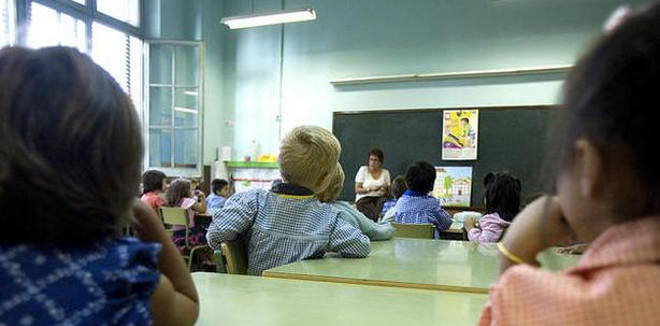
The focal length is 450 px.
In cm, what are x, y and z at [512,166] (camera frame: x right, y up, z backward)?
(219, -4, -532)

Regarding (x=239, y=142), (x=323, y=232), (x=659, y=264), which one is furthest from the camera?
(x=239, y=142)

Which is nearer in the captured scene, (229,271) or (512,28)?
(229,271)

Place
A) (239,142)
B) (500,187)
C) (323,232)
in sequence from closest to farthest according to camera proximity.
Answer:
(323,232)
(500,187)
(239,142)

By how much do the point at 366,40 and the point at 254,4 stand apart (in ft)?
6.24

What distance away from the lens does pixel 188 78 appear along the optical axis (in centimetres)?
635

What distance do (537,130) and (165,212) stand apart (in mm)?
4112

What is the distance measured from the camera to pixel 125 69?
6.08m

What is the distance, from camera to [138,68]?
6.26m

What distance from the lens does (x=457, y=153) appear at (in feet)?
18.1

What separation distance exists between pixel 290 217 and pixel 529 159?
14.8ft

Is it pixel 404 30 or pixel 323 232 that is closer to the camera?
pixel 323 232

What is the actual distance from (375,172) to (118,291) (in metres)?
4.61

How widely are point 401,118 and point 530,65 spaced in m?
1.67

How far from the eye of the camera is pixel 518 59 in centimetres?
543

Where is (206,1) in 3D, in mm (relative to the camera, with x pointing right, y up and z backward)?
(-1772, 2322, -6631)

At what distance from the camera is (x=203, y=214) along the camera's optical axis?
390 cm

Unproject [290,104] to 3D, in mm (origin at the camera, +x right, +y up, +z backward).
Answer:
(-565, 838, -6572)

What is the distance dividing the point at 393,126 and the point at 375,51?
109 centimetres

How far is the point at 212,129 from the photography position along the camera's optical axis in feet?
22.0

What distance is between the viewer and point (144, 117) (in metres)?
6.12

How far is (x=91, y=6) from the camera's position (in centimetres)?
562

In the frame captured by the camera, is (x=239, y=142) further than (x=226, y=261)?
Yes
